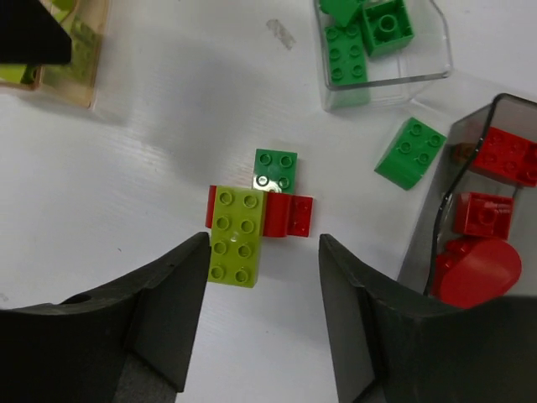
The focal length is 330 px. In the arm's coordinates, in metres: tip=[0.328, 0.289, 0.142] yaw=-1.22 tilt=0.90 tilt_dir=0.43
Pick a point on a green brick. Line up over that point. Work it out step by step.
Green brick: at (416, 144)
Going straight down, the gripper lands at: (279, 229)
Error right in the image ≈ 0.103 m
Error up in the image ≈ 0.064 m
Image right, in the arm's axes = (cos(yaw), sin(yaw)) = (cos(-1.22), sin(-1.22)) = (0.344, -0.939)
Image up, in the arm's axes = (-sin(yaw), cos(yaw)) = (0.939, 0.344)
Move = error right * image right + error up * image up = 0.103 * (0.344, -0.939) + 0.064 * (0.939, 0.344) = (0.096, -0.075) m
Target = tip + move = (0.328, 0.289) + (0.096, -0.075) = (0.424, 0.214) m
Length of the move = sqrt(0.096^2 + (-0.075)^2) = 0.122 m
Already lined up (within 0.02 m)? 0.122 >= 0.02, so no
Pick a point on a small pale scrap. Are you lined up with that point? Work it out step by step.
Small pale scrap: at (274, 25)
Going straight down, the gripper lands at: (279, 229)
Error right in the image ≈ -0.008 m
Error up in the image ≈ 0.169 m
Image right, in the arm's axes = (cos(yaw), sin(yaw)) = (cos(-1.22), sin(-1.22)) = (0.344, -0.939)
Image up, in the arm's axes = (-sin(yaw), cos(yaw)) = (0.939, 0.344)
Move = error right * image right + error up * image up = -0.008 * (0.344, -0.939) + 0.169 * (0.939, 0.344) = (0.156, 0.066) m
Target = tip + move = (0.328, 0.289) + (0.156, 0.066) = (0.484, 0.355) m
Length of the move = sqrt(0.156^2 + 0.066^2) = 0.169 m
Lined up (within 0.02 m)? 0.169 >= 0.02, so no
